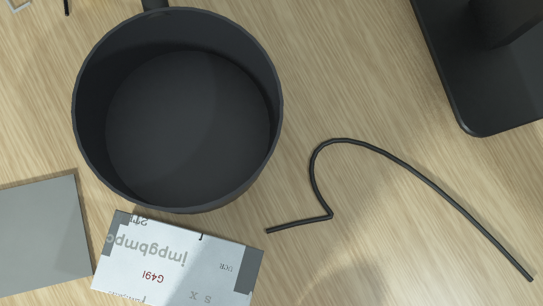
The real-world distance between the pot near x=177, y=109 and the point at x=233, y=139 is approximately 6.1 centimeters.
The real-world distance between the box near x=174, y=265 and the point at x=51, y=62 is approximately 24.4 centimeters.
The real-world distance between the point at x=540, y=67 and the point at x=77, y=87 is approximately 44.8 centimeters.
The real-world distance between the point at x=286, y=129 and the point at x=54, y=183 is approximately 22.7 centimeters.
